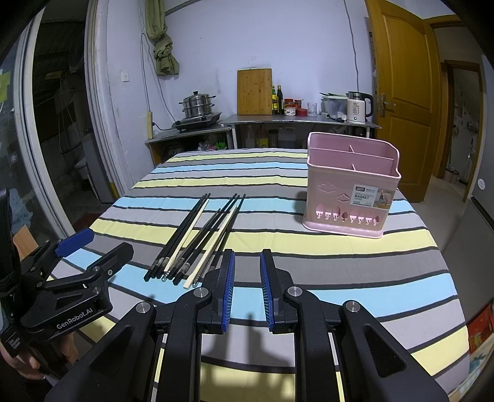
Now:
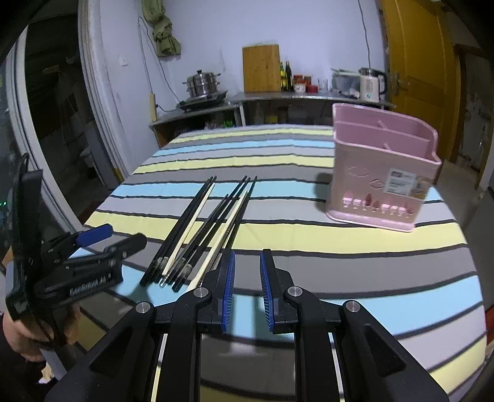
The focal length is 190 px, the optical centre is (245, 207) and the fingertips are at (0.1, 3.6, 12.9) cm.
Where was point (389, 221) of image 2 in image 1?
[358, 229]
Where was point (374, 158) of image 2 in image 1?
[341, 177]
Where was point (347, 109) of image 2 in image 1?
[321, 136]
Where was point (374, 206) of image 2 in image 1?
[343, 217]
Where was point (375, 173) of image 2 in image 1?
[341, 188]
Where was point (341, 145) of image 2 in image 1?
[313, 167]
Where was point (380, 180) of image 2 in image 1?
[346, 194]
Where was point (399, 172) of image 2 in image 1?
[363, 187]
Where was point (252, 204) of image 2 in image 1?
[240, 216]
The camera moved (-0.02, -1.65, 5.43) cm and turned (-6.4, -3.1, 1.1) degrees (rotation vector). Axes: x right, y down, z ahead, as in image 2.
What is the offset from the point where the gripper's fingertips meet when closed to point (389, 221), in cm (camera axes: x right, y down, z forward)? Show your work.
Same point in image 1: (358, 229)
Lens distortion: too large to triangulate
Depth ≈ 20.6 cm
Right of the camera ≈ 19.8 cm
Down from the camera ≈ 2.0 cm
Offset = (right, down, depth) - fingertips = (19.8, 2.0, 20.6) - (0.1, 3.6, 12.9) = (19.7, -1.6, 7.7) cm
Between the fingers? no
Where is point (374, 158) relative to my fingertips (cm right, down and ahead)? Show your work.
Same point in image 1: (341, 177)
Lens distortion: too large to triangulate
Depth ≈ 17.0 cm
Right of the camera ≈ 14.2 cm
Down from the camera ≈ -5.3 cm
Offset = (right, down, depth) - fingertips = (14.2, -5.3, 17.0) - (0.1, 3.6, 12.9) = (14.1, -8.9, 4.1) cm
Between the fingers? no
